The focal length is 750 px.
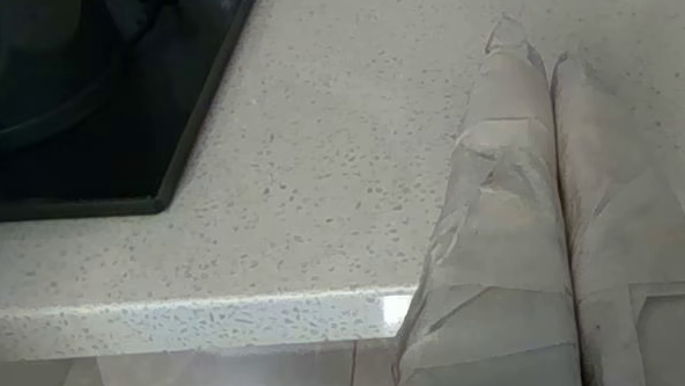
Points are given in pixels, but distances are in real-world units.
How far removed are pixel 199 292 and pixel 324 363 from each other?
3.350ft

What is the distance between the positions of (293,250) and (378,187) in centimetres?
5.6

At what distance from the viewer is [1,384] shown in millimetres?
1301

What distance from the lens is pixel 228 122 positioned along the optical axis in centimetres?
46.6

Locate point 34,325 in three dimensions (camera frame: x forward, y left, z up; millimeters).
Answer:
(400, 145, -62)

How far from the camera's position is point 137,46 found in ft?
1.75

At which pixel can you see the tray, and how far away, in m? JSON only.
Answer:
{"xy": [201, 56], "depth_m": 0.514}

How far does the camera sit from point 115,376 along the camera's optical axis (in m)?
1.44

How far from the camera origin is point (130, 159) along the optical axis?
449 mm

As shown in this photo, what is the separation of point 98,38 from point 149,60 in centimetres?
3.7

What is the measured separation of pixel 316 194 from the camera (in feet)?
1.34

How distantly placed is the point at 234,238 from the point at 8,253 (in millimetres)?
117

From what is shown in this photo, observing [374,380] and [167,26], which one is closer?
[167,26]

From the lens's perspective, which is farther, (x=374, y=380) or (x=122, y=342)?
(x=374, y=380)

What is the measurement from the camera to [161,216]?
0.42 meters

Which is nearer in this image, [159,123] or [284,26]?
[159,123]

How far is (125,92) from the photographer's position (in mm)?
498

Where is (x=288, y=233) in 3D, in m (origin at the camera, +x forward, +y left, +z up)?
(0.396, 0.025, -0.020)
